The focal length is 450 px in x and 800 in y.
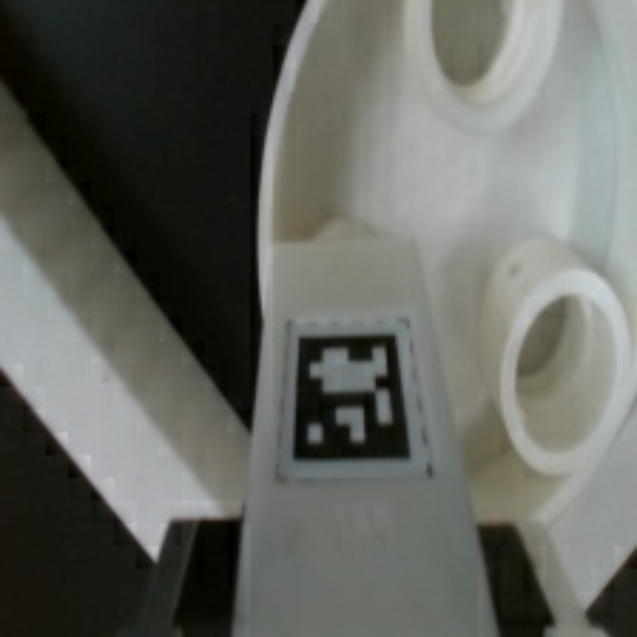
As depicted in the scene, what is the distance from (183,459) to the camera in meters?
0.12

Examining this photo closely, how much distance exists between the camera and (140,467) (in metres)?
0.12

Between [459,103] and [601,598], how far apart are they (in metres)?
0.13

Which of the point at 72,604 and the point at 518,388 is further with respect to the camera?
the point at 72,604

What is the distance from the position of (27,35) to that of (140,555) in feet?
0.34

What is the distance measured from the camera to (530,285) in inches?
4.66

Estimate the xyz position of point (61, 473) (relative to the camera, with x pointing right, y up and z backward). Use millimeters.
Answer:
(-91, -31, -157)

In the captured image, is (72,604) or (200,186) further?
(72,604)

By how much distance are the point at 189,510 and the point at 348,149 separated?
0.07 m

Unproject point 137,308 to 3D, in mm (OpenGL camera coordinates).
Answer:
(-56, 1, -135)

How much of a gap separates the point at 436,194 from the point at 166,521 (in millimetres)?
93

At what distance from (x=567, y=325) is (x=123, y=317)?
13.0 cm

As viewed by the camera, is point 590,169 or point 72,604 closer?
point 590,169

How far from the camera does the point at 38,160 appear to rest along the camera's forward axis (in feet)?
0.42

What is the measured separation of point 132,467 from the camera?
12.3 centimetres

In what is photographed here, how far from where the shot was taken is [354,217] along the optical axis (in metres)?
0.13

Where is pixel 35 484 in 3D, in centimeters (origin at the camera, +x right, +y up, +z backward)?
(-10.1, -3.4, -15.8)

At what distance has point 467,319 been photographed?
13.7cm

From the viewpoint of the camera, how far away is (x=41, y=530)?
161mm

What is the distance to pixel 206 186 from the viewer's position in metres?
0.14

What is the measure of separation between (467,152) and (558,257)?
2.9 centimetres
